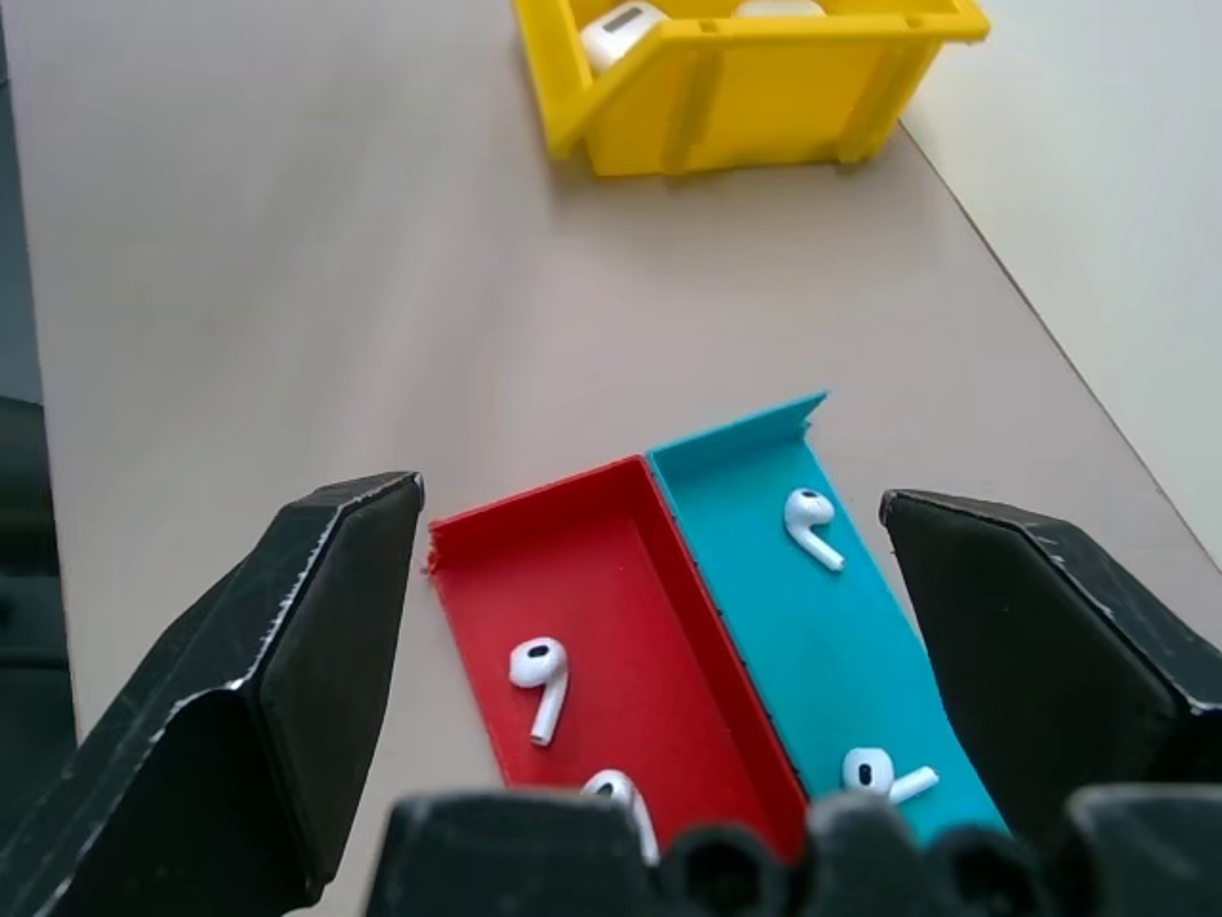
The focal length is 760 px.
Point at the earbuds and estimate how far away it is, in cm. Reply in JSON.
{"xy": [539, 677], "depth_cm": 23.7}
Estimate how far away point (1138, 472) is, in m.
0.308
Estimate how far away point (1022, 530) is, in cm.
7.6
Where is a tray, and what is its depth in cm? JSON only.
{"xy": [575, 562], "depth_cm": 26.3}
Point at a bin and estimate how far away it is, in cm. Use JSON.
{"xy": [745, 79], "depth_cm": 30.1}
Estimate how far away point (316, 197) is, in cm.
31.9
